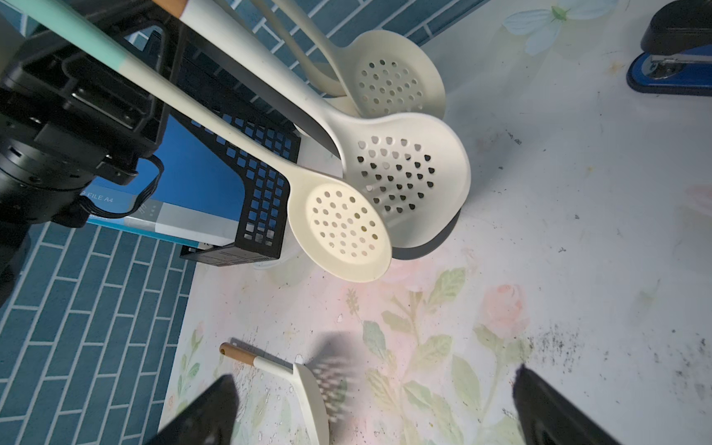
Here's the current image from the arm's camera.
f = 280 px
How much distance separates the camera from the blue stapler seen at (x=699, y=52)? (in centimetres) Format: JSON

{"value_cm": 20.9}

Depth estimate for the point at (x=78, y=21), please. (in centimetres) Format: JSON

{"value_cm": 13.1}

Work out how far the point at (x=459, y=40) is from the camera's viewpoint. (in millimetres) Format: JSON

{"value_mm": 417}

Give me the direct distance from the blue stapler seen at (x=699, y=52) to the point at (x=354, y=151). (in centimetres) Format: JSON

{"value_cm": 28.2}

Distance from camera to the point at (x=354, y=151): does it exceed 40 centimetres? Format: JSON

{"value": false}

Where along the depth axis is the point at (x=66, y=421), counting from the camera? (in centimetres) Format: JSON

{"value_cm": 61.2}

